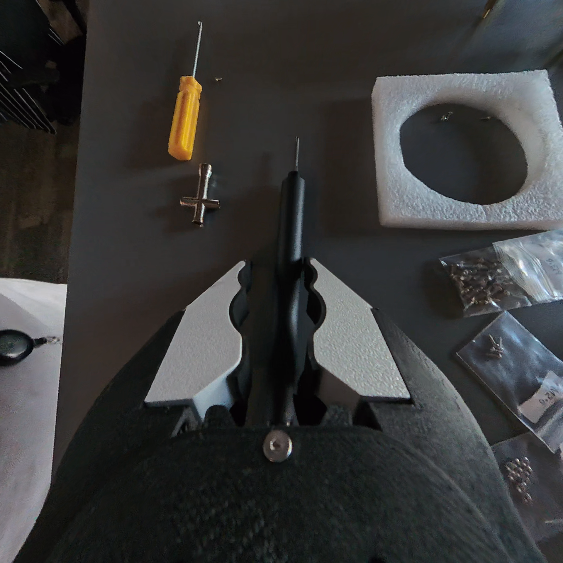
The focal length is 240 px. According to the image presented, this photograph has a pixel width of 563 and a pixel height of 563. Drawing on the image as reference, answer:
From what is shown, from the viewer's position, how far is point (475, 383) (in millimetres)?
133

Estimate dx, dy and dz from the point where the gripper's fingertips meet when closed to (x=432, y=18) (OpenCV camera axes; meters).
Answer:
(0.133, -0.216, 0.053)

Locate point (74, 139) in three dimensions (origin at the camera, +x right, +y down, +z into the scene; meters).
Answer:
(-1.481, -1.012, 1.686)

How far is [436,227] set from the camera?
154 mm

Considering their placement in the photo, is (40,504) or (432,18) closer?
(40,504)

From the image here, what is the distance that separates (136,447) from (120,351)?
11.8cm

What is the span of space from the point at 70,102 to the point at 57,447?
1715mm

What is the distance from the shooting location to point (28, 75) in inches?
39.82

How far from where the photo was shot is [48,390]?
0.15 m

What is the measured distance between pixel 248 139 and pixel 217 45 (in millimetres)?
110

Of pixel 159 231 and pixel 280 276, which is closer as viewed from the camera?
pixel 280 276

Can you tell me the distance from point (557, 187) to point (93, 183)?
317mm

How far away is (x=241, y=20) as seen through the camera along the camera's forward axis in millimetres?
219

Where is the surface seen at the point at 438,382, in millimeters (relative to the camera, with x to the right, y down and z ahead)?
(44, 29, 67)

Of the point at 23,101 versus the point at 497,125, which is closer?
the point at 497,125

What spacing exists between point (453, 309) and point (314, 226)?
3.96 inches

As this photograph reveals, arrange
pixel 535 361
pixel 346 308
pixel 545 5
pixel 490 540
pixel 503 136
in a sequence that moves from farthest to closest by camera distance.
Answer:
pixel 545 5
pixel 503 136
pixel 535 361
pixel 346 308
pixel 490 540

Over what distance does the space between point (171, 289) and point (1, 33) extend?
175.5cm

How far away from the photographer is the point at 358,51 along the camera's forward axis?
7.94 inches

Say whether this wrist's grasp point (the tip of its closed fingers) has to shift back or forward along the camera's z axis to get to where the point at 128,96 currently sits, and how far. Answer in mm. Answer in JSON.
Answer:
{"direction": "forward", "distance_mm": 50}

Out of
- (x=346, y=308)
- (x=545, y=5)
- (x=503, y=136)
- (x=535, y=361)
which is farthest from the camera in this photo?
(x=545, y=5)

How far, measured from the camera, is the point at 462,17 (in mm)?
205

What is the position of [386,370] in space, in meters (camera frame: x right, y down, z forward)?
(0.031, 0.027, 0.070)

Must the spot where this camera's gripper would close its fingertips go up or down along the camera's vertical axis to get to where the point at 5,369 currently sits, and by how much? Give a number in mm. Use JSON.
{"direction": "down", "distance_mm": 66}

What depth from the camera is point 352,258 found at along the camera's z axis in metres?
0.16

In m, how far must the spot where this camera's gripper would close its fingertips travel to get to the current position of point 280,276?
0.01

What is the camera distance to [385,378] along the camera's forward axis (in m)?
0.07
